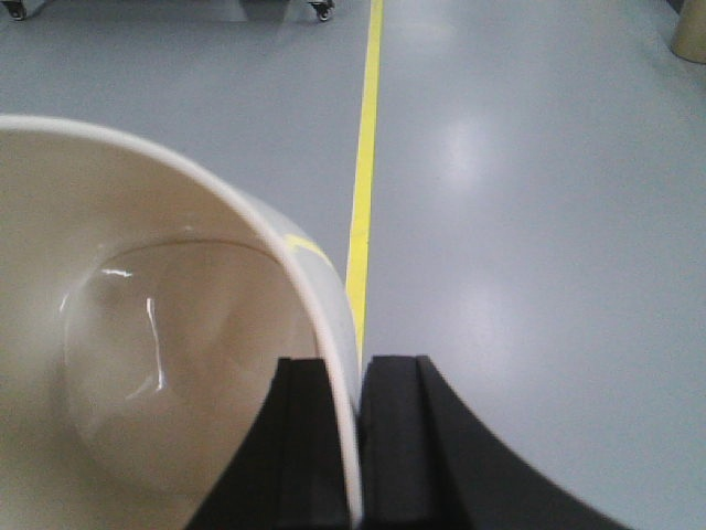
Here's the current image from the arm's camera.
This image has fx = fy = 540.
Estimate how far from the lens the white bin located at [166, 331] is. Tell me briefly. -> Close to 0.21 m.
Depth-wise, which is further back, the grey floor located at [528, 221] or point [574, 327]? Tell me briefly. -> the grey floor located at [528, 221]
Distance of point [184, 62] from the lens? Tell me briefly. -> Somewhere near 2.25 m.
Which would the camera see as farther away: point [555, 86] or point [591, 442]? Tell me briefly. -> Point [555, 86], it's more distant.
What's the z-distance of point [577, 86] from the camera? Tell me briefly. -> I'd say 2.07 m.
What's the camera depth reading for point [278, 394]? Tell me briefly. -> Point [278, 394] sits about 0.10 m away.
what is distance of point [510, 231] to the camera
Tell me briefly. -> That's 1.55 m.
